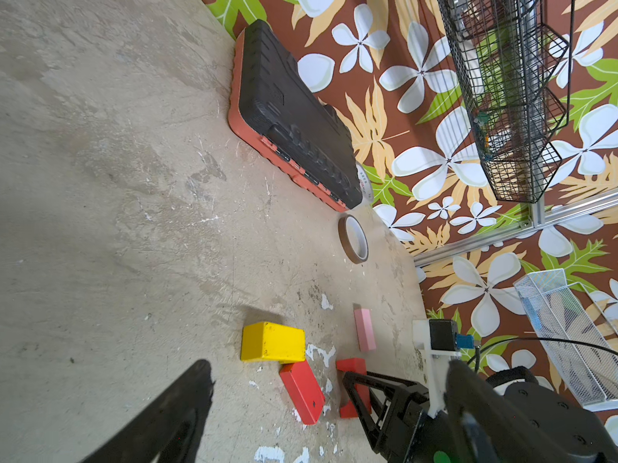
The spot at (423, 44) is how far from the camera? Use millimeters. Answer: about 437 mm
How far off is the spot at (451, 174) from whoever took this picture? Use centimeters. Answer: about 65.1 cm
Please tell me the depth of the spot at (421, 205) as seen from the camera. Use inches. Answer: about 29.4 in
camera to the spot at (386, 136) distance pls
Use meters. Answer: about 0.579 m
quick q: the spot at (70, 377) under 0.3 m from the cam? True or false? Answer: true
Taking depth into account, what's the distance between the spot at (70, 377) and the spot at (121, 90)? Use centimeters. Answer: about 20.7 cm
